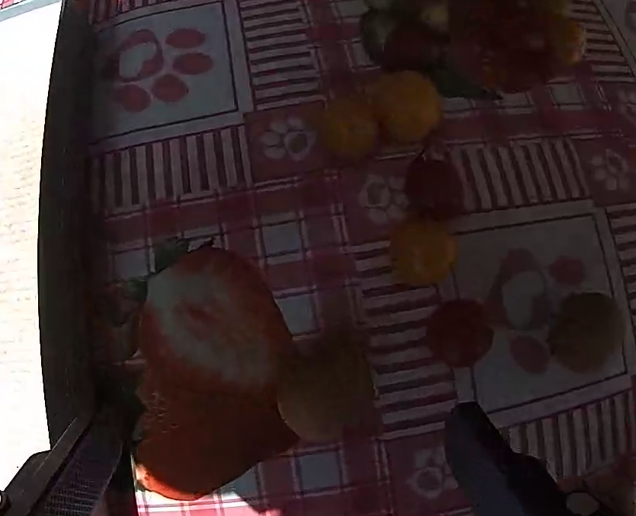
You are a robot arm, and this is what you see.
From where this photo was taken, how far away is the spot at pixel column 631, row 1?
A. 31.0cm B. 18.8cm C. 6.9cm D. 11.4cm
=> B
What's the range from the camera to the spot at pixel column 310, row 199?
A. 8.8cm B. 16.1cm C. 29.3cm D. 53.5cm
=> B
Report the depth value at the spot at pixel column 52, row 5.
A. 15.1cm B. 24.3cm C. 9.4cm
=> A
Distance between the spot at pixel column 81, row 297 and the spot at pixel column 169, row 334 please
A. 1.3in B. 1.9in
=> A
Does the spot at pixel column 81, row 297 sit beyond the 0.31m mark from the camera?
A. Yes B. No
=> B
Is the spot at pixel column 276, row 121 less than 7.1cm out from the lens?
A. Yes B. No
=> B
